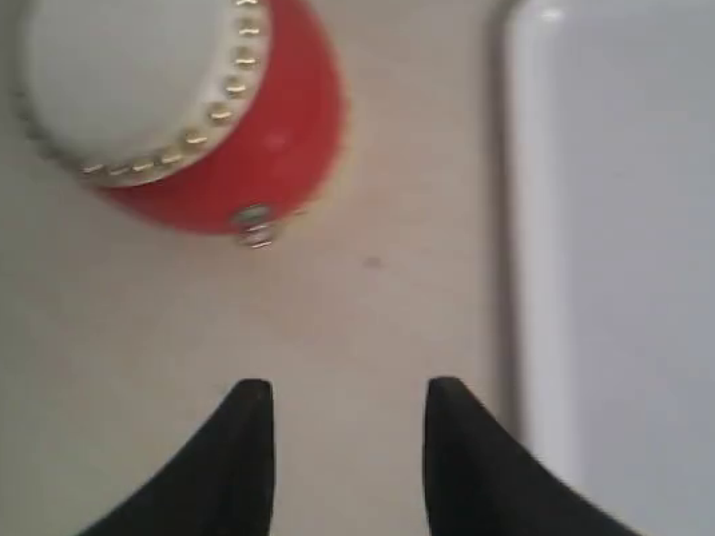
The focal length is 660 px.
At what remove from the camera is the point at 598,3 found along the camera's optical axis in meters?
0.30

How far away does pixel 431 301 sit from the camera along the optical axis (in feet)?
1.00

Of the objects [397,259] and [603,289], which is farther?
[397,259]

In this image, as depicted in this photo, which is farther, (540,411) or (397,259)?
(397,259)

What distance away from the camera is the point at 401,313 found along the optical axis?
1.012 ft

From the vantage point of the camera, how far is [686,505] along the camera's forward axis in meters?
0.25

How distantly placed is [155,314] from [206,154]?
0.451 ft

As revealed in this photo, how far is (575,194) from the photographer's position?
0.29 meters

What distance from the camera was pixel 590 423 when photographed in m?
0.27

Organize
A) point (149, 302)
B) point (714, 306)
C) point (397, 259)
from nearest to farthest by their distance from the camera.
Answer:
point (714, 306) < point (397, 259) < point (149, 302)

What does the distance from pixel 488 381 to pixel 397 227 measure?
8.3 centimetres

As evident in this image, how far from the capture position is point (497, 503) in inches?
3.11

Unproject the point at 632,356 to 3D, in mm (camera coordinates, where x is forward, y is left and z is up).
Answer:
(269, -110, -35)

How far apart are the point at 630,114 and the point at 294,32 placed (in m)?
0.15

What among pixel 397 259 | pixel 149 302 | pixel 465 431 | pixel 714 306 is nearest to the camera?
pixel 465 431

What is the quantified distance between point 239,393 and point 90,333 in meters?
0.30

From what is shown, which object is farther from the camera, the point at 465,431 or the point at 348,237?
the point at 348,237

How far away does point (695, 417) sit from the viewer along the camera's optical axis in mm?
257

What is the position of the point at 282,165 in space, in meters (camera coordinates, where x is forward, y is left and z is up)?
(0.276, 0.032, 0.043)

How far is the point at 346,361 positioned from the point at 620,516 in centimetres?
12.9

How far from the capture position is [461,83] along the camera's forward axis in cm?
31.7

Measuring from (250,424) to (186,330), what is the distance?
0.863ft

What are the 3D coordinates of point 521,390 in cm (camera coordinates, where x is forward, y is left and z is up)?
(28.3, -6.9, -5.2)
